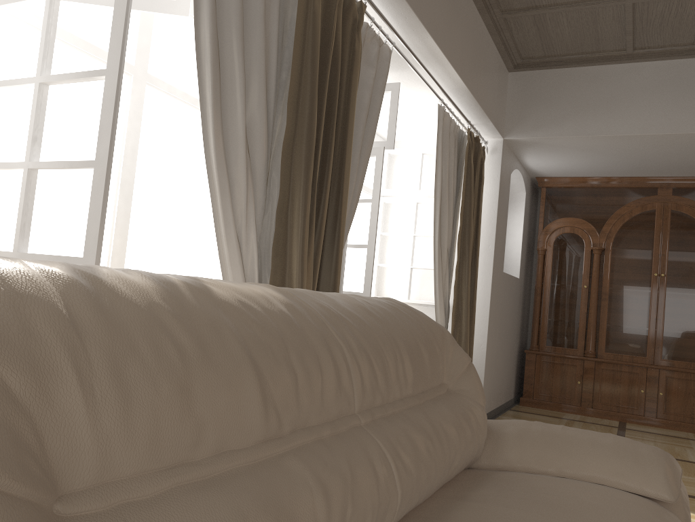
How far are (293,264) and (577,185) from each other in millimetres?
4569

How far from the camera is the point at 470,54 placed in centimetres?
388

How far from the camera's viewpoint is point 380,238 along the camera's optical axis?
5188mm

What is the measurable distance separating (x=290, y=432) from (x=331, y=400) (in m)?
0.14

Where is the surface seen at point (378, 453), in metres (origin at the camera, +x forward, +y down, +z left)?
(1.07, 0.34, -0.05)

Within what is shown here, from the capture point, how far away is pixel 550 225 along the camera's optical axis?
239 inches

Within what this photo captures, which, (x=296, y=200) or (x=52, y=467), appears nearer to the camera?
(x=52, y=467)

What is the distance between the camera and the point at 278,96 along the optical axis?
7.40 feet

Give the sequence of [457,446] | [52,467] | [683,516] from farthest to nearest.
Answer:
[683,516] > [457,446] > [52,467]

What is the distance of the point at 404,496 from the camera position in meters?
1.11

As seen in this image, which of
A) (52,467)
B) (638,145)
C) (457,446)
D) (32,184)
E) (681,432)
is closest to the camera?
(52,467)

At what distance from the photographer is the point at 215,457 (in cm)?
75

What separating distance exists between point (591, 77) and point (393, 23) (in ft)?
7.54

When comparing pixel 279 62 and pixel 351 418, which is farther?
pixel 279 62

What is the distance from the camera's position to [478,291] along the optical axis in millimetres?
4867

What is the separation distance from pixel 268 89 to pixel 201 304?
1454 millimetres

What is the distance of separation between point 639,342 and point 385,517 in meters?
5.30

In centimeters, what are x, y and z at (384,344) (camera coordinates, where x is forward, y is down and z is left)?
(134, 19, -8)

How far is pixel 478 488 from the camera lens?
4.69 feet

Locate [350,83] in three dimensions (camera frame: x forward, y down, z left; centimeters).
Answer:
(256, -75, -1)

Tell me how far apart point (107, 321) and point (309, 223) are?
1607mm

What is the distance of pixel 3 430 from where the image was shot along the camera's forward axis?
0.51 meters

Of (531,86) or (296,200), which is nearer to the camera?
(296,200)
